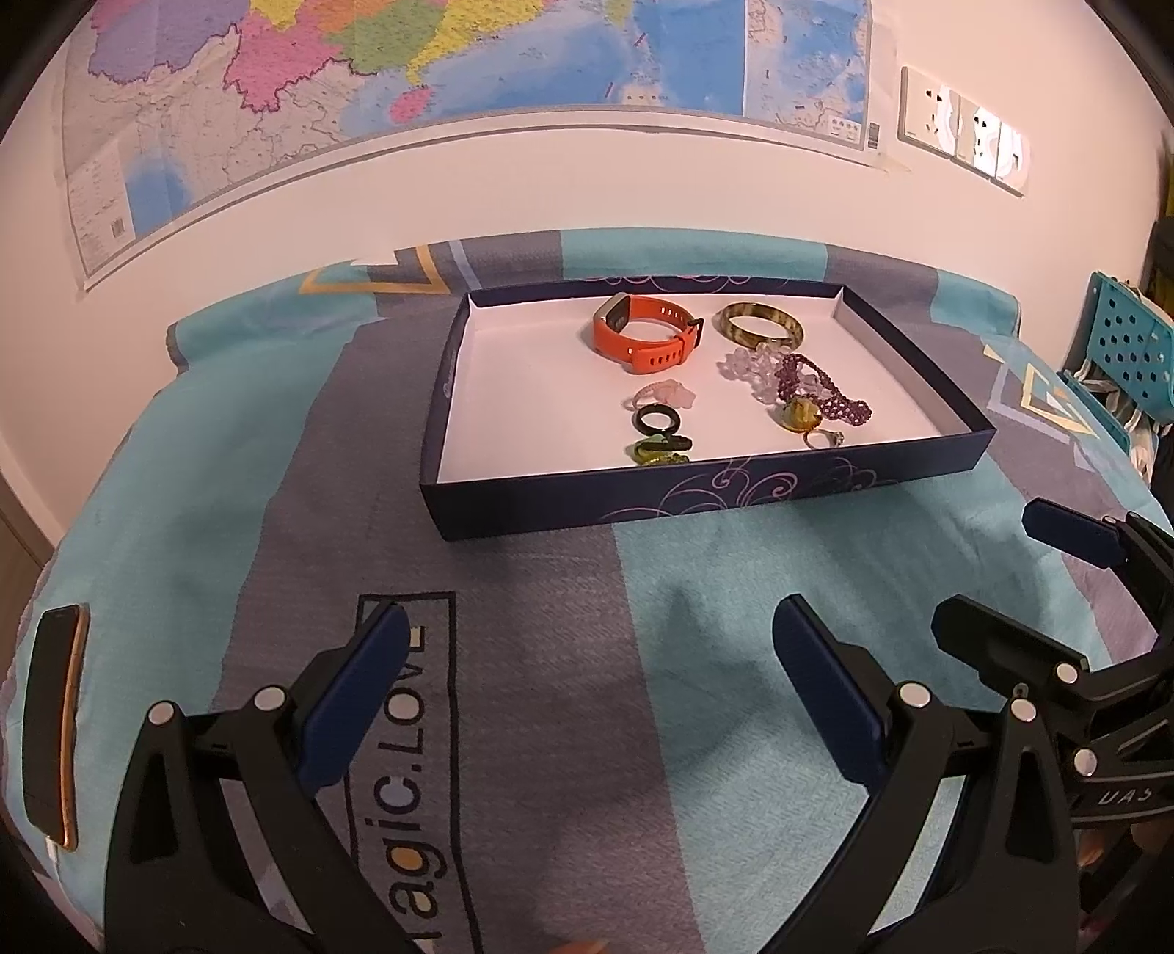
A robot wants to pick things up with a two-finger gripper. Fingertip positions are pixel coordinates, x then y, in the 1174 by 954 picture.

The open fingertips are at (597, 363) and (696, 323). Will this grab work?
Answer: Yes

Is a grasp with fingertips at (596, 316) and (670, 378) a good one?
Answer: Yes

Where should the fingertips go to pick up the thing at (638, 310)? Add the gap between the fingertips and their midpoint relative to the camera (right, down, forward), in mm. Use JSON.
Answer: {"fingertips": [[578, 333], [718, 345]], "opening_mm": 89, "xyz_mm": [37, -86, 274]}

